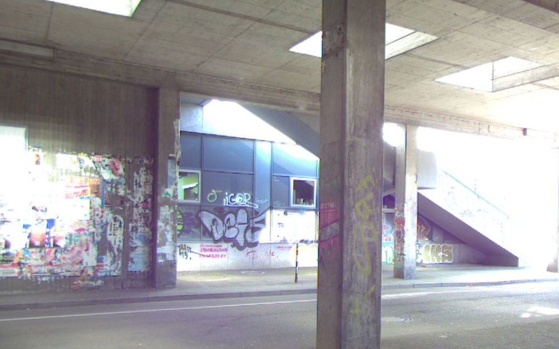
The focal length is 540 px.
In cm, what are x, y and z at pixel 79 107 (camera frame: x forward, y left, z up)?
(1230, 423, 135)

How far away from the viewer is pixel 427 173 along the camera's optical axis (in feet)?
55.3

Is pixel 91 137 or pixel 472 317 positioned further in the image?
pixel 91 137

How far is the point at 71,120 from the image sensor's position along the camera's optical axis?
12.2 meters

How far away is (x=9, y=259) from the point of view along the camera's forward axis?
37.8 feet

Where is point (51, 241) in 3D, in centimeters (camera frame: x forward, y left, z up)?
(1187, 475, -139)

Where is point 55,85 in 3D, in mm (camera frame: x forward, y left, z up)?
(12138, 4643, 1763)

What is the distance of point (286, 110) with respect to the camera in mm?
14847

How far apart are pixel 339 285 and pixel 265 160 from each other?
12885 mm

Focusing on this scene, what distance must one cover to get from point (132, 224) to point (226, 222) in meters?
4.81

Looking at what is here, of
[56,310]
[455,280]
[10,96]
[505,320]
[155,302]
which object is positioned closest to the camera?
[505,320]

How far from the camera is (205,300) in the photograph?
1084 centimetres

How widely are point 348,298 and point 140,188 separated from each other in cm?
850

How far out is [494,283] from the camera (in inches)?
548

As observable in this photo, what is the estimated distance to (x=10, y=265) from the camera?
37.8 ft

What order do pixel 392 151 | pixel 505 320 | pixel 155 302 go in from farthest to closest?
pixel 392 151 > pixel 155 302 > pixel 505 320

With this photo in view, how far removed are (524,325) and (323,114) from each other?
412 centimetres

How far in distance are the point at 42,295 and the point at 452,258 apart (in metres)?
15.2

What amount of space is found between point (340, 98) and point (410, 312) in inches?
189

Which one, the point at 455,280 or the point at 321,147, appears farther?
the point at 455,280

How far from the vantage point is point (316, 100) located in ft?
18.3

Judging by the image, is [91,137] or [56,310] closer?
[56,310]

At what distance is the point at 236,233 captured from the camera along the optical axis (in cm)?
1721
